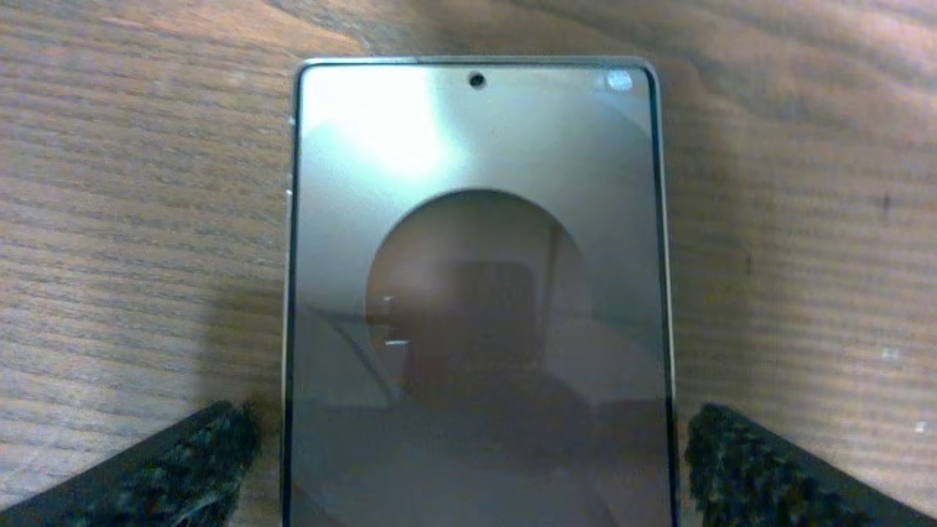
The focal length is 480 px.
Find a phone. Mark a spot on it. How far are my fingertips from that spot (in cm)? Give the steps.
Where the fingertips would meet: at (467, 432), depth ≈ 9.5 cm
Phone: at (479, 349), depth ≈ 10.2 cm
Ahead = object depth - fingertip depth = 10.2 - 9.5 = 0.7 cm
Right of the fingertips ≈ 0.2 cm
Down from the fingertips ≈ -1.6 cm
Straight-line distance = sqrt(ahead^2 + right^2 + down^2) = sqrt(0.7^2 + 0.2^2 + (-1.6)^2) = 1.8 cm
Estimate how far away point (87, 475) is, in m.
0.065
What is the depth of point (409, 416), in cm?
10.0
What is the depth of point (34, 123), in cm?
10.0
